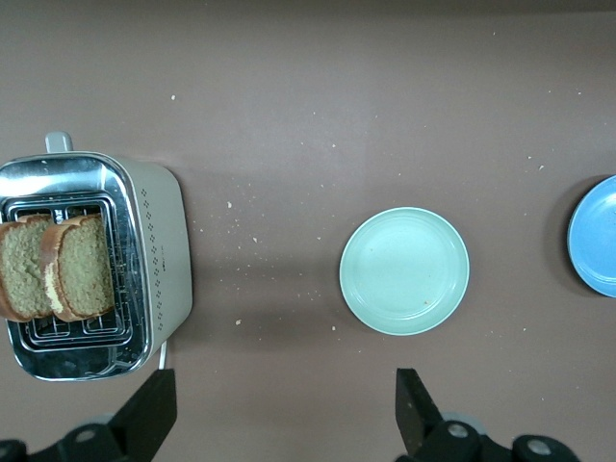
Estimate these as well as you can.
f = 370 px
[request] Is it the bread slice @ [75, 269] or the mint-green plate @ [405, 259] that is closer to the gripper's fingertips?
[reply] bread slice
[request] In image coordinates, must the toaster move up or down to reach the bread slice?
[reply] down
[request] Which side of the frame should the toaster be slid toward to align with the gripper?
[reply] right
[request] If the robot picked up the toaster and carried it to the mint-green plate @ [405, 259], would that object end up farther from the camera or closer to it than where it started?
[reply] farther
